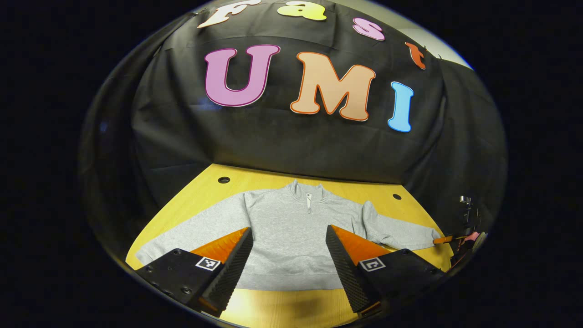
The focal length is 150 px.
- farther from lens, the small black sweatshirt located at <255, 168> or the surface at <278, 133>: small black sweatshirt not visible
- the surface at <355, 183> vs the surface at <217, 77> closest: surface at <217, 77>
